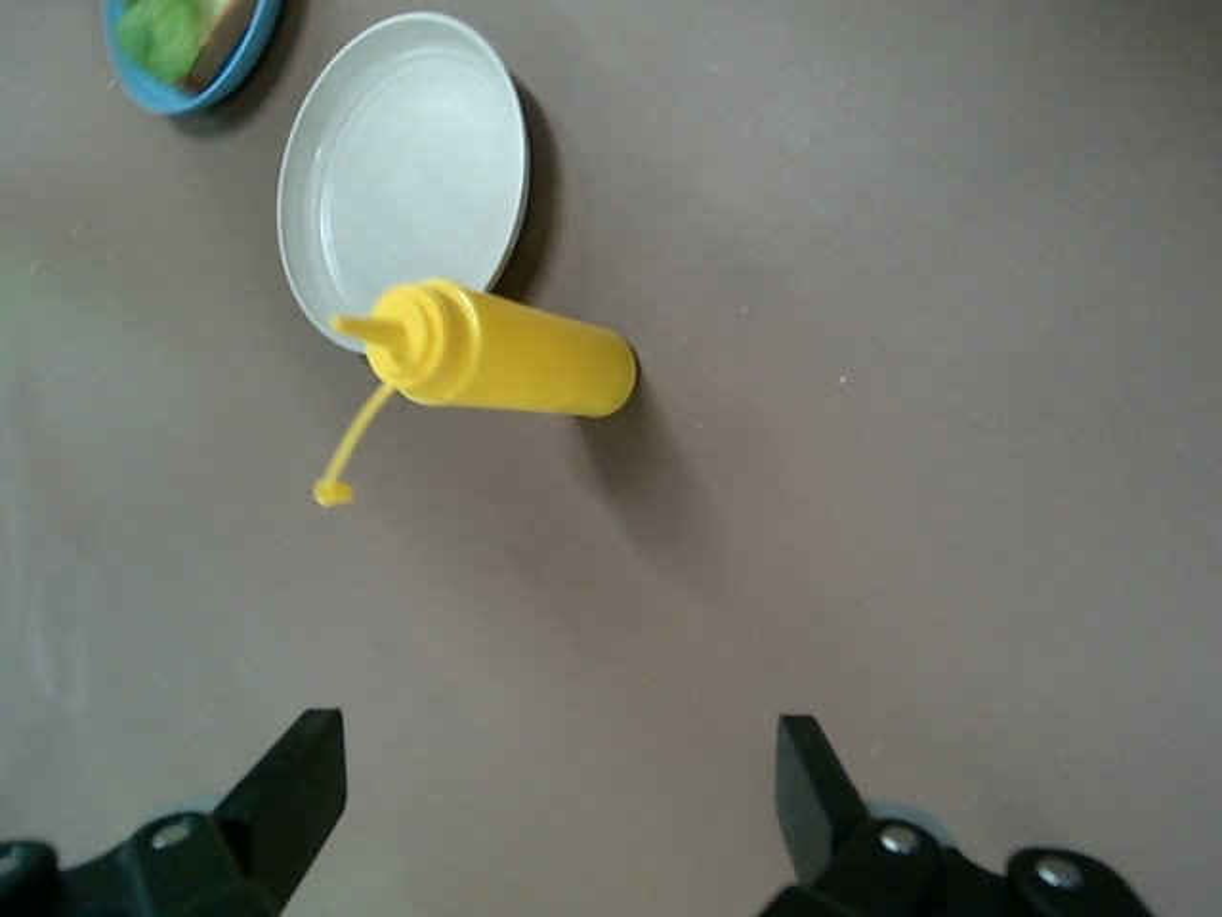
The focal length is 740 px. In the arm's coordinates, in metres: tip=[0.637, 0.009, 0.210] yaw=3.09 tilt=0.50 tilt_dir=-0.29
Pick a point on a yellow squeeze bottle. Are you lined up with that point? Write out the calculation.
Yellow squeeze bottle: at (451, 344)
Where the gripper would land: (795, 585)
Gap right in the image ≈ -0.086 m
Gap up in the image ≈ 0.102 m
Image right, in the arm's axes = (cos(yaw), sin(yaw)) = (cos(3.09), sin(3.09)) = (-0.999, 0.052)
Image up, in the arm's axes = (-sin(yaw), cos(yaw)) = (-0.052, -0.999)
Move = gap right * image right + gap up * image up = -0.086 * (-0.999, 0.052) + 0.102 * (-0.052, -0.999) = (0.081, -0.106) m
Target = tip + move = (0.637, 0.009) + (0.081, -0.106) = (0.718, -0.097) m
Length of the move = sqrt(0.081^2 + (-0.106)^2) = 0.133 m
Lined up (within 0.02 m)? 0.133 >= 0.02, so no
